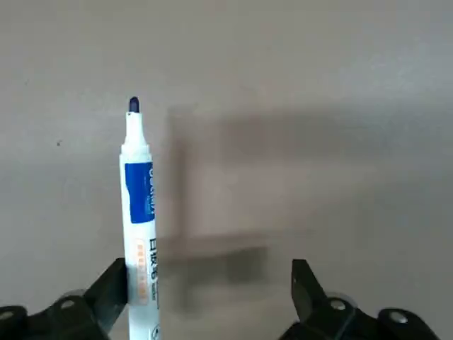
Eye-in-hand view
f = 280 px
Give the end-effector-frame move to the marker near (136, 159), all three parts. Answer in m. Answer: left 0.030; up 0.061; back 0.031
